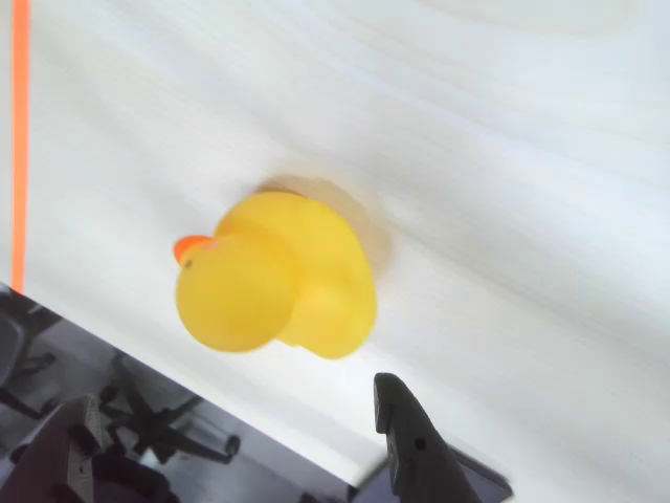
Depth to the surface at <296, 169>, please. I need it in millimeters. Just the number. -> 163
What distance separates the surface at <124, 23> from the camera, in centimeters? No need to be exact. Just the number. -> 16
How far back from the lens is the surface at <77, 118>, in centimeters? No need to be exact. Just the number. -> 19
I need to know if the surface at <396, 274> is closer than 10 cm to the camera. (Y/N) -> N
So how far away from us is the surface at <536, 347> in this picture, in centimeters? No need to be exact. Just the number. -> 16
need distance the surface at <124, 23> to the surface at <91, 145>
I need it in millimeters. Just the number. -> 61
